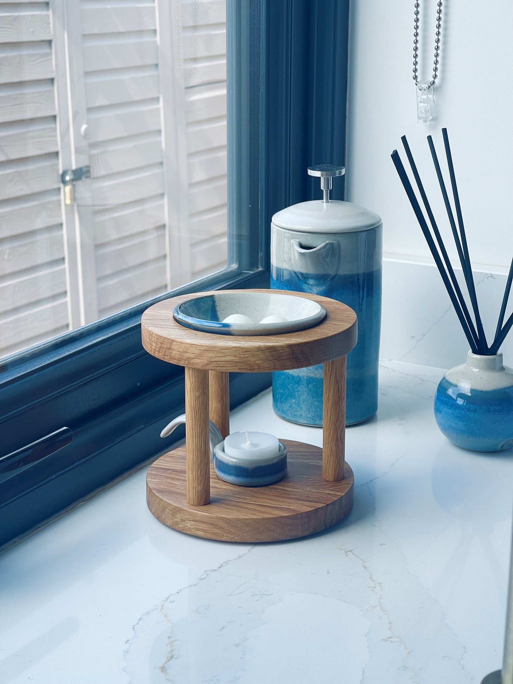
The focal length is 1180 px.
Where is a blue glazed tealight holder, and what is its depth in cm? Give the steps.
Position in the image: (250, 468)
Endpoints: (214, 466), (286, 469)
Size in the image = sqrt((286 - 214)**2 + (469 - 466)**2) = 72 px
True size ~ 5.2 cm
Distance from the camera = focal length * true size / size in the image = 1180 * 5.2 / 72 = 85.2 cm
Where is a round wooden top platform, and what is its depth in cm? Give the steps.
Position in the image: (247, 347)
Endpoints: (143, 341), (354, 339)
Size in the image = sqrt((354 - 143)**2 + (341 - 339)**2) = 211 px
True size ~ 14.1 cm
Distance from the camera = focal length * true size / size in the image = 1180 * 14.1 / 211 = 78.9 cm
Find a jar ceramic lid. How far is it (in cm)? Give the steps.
Position in the image: (325, 217)
Endpoints: (272, 217), (380, 217)
Size in the image = 380 - 272 = 108 px
True size ~ 8.7 cm
Distance from the camera = focal length * true size / size in the image = 1180 * 8.7 / 108 = 95.1 cm
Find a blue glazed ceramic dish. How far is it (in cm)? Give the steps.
Position in the image: (250, 308)
Endpoints: (173, 313), (325, 313)
Size in the image = 325 - 173 = 152 px
True size ~ 11.0 cm
Distance from the camera = focal length * true size / size in the image = 1180 * 11.0 / 152 = 85.4 cm
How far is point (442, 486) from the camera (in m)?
0.896
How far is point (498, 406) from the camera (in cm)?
91.4
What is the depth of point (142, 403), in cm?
93.0
